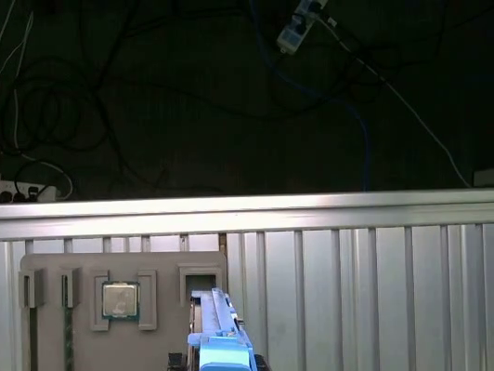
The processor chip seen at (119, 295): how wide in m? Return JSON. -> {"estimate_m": 0.033}
